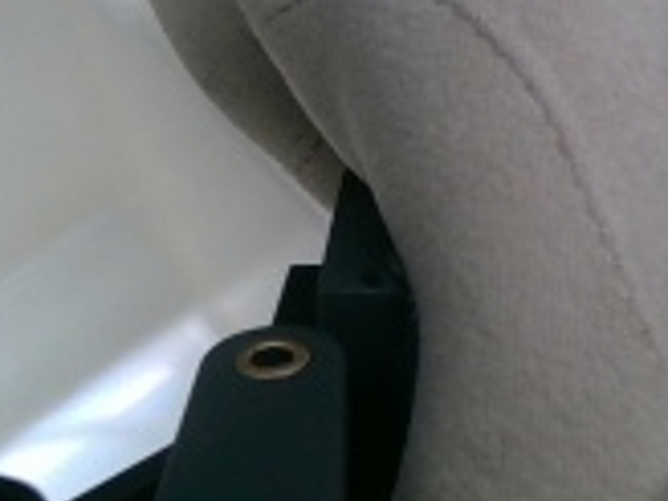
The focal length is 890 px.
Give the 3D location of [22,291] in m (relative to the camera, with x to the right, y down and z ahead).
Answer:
(-0.101, 0.012, 0.308)

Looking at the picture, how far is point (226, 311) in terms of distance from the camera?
30.9 centimetres

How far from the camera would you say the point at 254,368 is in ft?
0.24

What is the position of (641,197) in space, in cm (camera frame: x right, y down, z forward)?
(2.8, -0.5, 7.9)

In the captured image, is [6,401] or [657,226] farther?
[6,401]

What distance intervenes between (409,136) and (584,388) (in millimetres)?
28

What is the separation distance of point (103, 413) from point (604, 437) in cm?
24.2

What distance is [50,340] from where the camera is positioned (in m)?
0.30

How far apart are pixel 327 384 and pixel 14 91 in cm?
21.8

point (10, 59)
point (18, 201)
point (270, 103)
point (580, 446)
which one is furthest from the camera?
point (18, 201)

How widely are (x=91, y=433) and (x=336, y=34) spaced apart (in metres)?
0.23

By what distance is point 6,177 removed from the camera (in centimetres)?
28.2

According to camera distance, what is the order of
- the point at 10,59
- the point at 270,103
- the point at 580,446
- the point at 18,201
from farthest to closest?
the point at 18,201 > the point at 10,59 > the point at 270,103 > the point at 580,446

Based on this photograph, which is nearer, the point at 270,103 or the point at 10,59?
the point at 270,103

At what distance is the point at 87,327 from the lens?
30.4cm

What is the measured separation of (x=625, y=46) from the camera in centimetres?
8.2

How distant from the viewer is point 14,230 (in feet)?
0.98

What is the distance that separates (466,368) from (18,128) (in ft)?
0.74

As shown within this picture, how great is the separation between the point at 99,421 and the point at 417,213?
23.2 centimetres

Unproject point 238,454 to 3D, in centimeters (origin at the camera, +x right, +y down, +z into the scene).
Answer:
(-0.6, 1.4, 6.4)

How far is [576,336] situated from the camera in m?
0.08

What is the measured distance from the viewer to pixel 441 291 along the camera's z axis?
8.0 cm

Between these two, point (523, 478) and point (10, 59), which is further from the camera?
point (10, 59)
